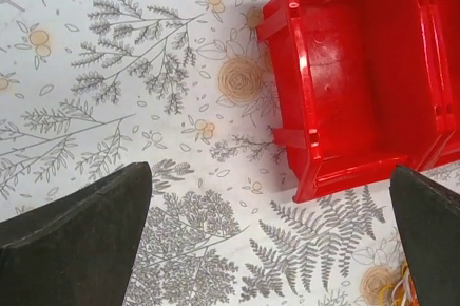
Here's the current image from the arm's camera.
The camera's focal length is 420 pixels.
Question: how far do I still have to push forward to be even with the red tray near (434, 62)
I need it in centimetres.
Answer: 16.8 cm.

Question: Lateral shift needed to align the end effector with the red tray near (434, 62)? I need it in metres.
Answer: Right: 0.128 m.

